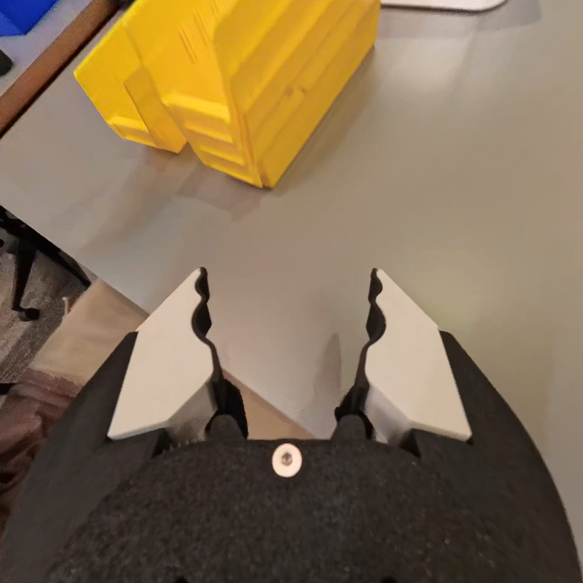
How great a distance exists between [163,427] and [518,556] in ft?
0.237

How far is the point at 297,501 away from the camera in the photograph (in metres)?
0.044

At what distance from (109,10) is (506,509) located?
103.2 cm

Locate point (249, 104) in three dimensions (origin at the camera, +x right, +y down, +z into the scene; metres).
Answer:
(-0.035, -0.156, 0.205)

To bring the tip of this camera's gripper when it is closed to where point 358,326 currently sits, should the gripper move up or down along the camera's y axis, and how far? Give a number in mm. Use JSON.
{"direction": "down", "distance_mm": 48}

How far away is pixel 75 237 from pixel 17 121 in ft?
1.408

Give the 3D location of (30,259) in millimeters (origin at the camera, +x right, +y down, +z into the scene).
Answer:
(-1266, -155, 1186)

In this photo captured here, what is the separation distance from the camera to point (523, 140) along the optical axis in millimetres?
246

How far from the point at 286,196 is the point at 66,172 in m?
0.414

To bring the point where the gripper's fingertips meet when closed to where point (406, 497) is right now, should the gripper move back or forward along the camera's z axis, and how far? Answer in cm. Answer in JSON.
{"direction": "back", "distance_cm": 10.8}

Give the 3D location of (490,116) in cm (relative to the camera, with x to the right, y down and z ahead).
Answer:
(21.4, -18.8, 26.3)

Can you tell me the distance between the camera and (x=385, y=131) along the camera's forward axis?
0.953 ft

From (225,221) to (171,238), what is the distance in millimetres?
77

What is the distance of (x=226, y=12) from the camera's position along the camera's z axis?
0.160 m

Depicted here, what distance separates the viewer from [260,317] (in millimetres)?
255

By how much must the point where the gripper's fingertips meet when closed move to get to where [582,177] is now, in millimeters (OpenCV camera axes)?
(264, -88, 69)

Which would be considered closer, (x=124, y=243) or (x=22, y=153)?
(x=124, y=243)

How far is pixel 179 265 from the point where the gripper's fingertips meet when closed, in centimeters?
20.4

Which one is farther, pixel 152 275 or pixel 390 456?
pixel 152 275

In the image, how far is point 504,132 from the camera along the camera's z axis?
254mm

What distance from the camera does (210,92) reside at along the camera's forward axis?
0.276 m

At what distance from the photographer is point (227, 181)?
1.075ft

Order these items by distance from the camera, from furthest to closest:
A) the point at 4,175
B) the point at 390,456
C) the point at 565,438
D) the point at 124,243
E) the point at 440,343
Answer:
the point at 4,175
the point at 124,243
the point at 565,438
the point at 440,343
the point at 390,456

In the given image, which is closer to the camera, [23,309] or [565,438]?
[565,438]

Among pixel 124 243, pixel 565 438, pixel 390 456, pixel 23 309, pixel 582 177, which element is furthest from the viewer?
pixel 23 309

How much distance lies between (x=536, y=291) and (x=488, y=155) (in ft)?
0.484

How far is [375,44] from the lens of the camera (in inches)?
13.44
